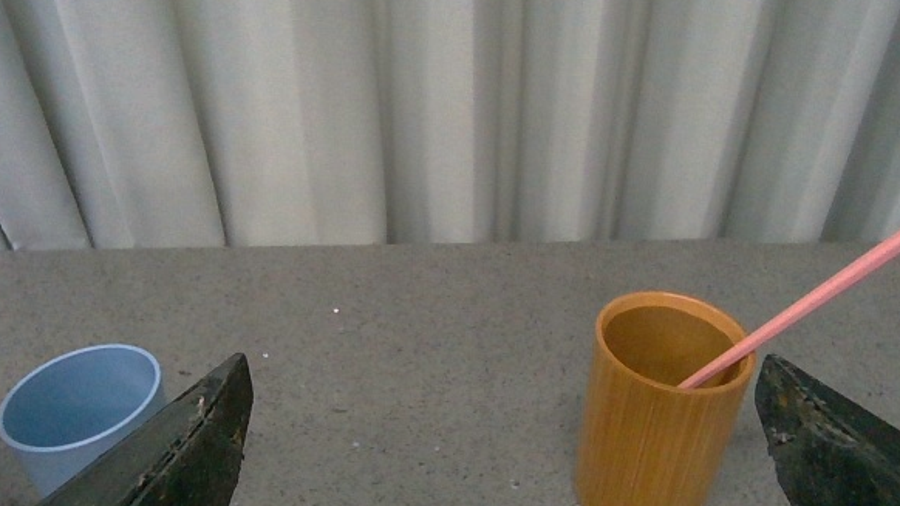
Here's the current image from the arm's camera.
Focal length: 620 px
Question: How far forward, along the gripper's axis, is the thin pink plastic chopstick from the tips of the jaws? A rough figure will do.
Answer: Roughly 166 mm ahead of the tips.

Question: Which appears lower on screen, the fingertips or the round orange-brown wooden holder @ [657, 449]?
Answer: The round orange-brown wooden holder @ [657, 449] is lower in the photo.

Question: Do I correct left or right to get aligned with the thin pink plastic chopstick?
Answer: Looks like right.

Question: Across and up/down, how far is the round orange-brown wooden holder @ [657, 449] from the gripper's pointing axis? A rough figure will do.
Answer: Move 106 mm right and 193 mm down.

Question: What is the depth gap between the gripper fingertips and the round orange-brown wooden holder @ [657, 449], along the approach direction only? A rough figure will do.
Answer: Looks like 148 mm.

